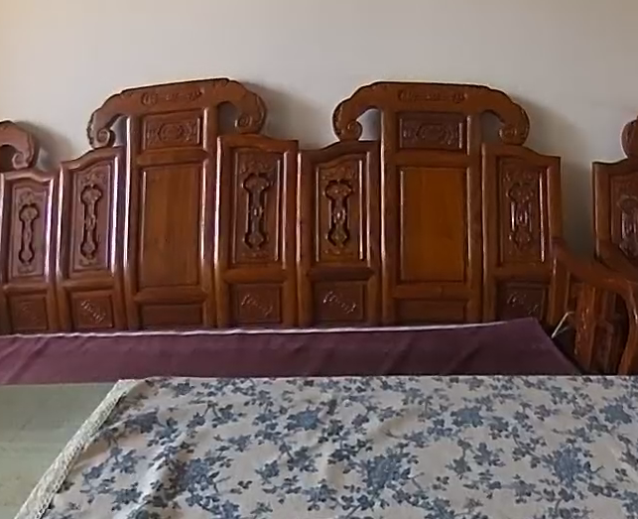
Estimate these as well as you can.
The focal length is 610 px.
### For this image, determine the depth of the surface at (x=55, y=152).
Roughly 68.7 inches

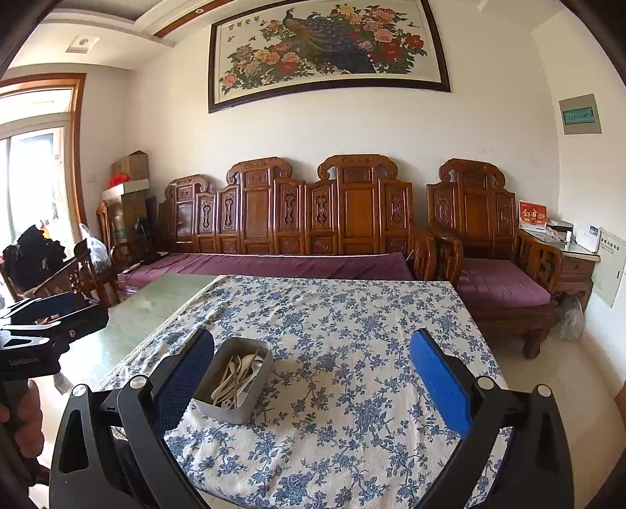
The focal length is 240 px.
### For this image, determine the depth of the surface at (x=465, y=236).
Roughly 53.4 inches

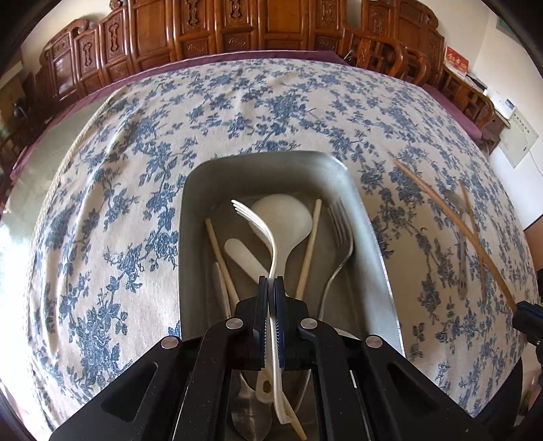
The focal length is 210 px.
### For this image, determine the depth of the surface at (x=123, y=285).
Roughly 6.0 inches

